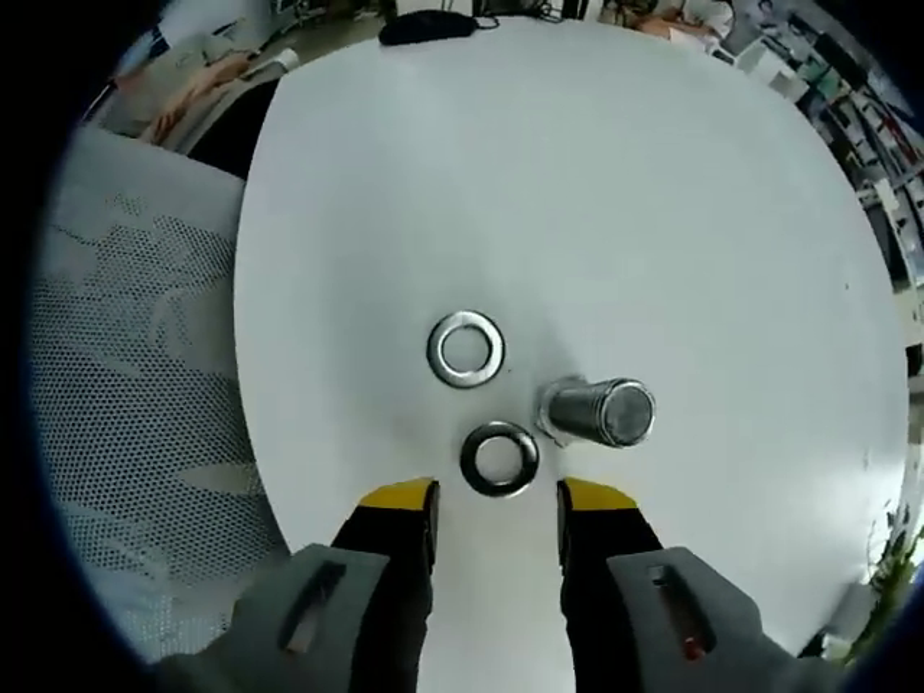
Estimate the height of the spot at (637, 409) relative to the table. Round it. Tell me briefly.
Relative to the table, the height of the spot at (637, 409) is 3 in.

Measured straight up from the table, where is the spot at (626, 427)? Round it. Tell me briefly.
The spot at (626, 427) is 3 in above the table.

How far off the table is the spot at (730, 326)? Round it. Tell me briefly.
The spot at (730, 326) is 0 in above the table.

